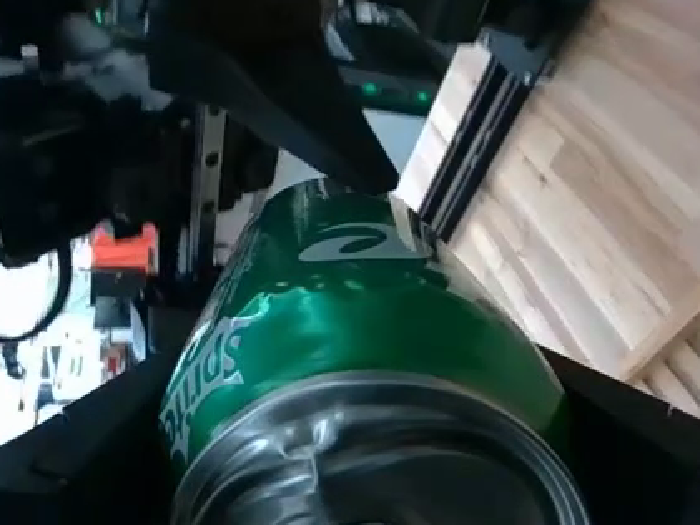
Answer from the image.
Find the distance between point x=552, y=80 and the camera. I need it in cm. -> 61.5 centimetres
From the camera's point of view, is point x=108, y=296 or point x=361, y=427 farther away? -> point x=108, y=296
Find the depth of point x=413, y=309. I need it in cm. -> 7.9 centimetres
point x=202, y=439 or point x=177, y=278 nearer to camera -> point x=202, y=439
